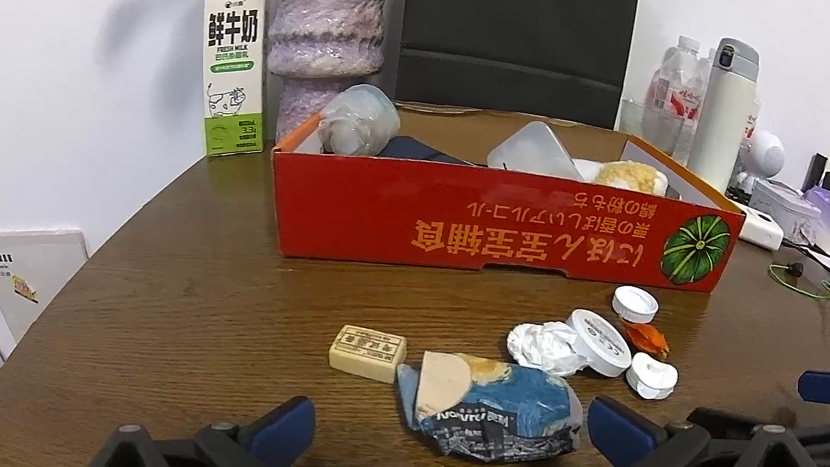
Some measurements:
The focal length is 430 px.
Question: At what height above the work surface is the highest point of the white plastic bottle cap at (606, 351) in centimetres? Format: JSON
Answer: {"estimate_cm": 2.4}

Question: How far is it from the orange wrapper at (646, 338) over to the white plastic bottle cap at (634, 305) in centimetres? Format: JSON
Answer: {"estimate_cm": 3.8}

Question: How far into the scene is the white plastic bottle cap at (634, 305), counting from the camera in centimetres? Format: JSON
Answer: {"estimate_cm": 25.4}

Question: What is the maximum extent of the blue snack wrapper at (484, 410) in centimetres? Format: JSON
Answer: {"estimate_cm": 7.5}

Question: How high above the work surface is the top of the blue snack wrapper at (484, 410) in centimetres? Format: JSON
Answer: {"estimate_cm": 1.8}

